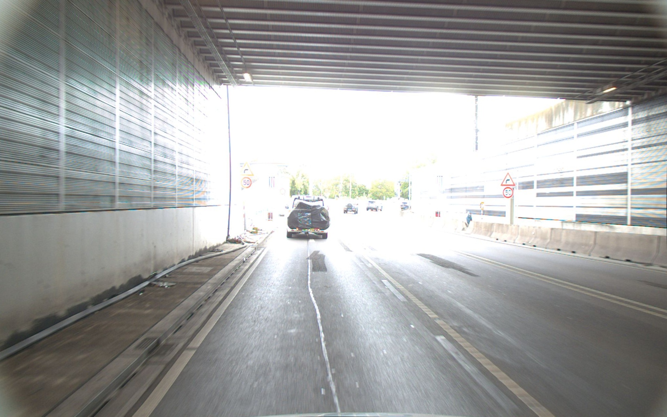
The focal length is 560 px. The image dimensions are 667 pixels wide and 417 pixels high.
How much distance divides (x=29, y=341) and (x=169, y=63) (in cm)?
753

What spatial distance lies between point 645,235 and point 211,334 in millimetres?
14759

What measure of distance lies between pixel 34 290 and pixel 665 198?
1819 centimetres

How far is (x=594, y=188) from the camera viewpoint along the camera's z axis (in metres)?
22.3

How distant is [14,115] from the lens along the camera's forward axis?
5.62 m

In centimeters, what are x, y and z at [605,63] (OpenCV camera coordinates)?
(727, -368, 1531)

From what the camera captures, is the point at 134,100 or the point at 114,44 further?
the point at 134,100

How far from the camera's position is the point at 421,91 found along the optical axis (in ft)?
64.4

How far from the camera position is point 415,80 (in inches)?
712

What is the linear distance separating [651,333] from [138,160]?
27.1 ft

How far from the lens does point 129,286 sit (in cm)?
931

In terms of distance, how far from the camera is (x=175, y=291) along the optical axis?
9.59 m

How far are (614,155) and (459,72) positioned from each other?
8.19 m

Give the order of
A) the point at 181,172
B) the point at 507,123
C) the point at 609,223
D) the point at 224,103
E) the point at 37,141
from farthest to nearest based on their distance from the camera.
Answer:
the point at 507,123 → the point at 609,223 → the point at 224,103 → the point at 181,172 → the point at 37,141

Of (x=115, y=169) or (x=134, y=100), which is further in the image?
(x=134, y=100)

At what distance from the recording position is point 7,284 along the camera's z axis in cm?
558

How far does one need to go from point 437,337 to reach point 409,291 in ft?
12.1

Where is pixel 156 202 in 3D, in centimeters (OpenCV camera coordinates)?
(-357, -5, 1099)

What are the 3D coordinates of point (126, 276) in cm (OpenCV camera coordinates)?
(-349, 112, 920)

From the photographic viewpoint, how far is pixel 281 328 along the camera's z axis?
6.93m

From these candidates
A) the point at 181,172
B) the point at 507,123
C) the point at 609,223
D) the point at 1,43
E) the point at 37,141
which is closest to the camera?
the point at 1,43

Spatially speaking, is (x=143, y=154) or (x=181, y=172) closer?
(x=143, y=154)

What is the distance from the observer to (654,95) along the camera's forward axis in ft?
61.7
